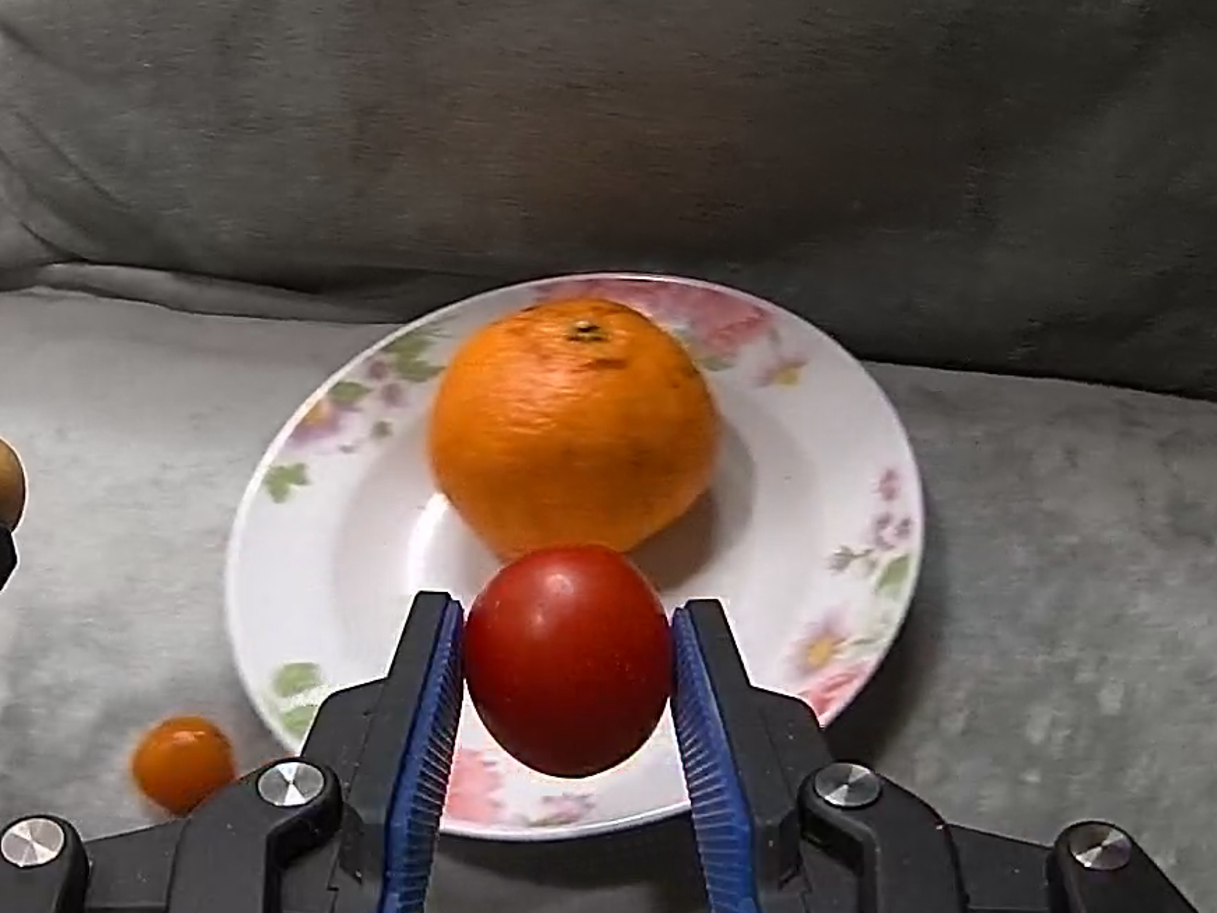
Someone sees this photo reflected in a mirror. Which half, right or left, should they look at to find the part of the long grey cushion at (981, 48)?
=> left
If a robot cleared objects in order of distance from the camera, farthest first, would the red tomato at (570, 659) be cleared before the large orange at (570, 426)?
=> no
